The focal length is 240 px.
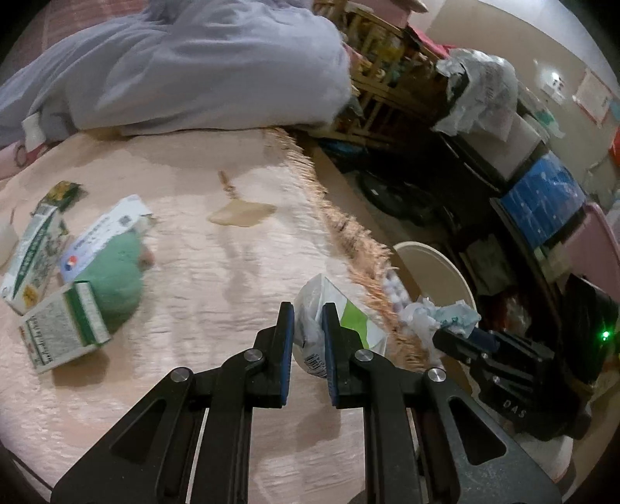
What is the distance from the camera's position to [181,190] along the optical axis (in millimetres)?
251

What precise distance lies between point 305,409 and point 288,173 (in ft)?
0.85

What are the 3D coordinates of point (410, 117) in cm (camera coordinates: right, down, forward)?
(55.1, -71.8, 103.1)

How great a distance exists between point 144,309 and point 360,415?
0.673ft

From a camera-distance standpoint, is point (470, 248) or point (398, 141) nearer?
point (470, 248)

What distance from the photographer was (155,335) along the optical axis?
160 mm

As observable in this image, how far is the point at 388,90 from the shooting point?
0.85 metres

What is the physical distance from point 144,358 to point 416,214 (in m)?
1.31

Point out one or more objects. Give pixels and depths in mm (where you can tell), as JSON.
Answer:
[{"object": "grey duvet", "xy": [194, 70], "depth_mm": 189}, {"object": "pink bedspread", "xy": [217, 271], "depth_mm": 209}, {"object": "snack packet", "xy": [62, 192]}, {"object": "green cloth", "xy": [116, 279], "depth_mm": 144}]

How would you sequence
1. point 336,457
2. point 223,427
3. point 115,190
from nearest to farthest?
point 223,427
point 336,457
point 115,190

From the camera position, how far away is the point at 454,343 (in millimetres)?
146

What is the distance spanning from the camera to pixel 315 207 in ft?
0.90

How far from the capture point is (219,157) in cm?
28.5

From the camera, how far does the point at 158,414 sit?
0.05 m

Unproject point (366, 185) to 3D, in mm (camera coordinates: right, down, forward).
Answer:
(308, -350, 1175)

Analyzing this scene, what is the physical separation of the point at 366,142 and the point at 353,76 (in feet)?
1.29

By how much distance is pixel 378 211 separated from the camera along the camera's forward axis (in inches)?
45.03

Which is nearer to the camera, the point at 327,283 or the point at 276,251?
the point at 327,283
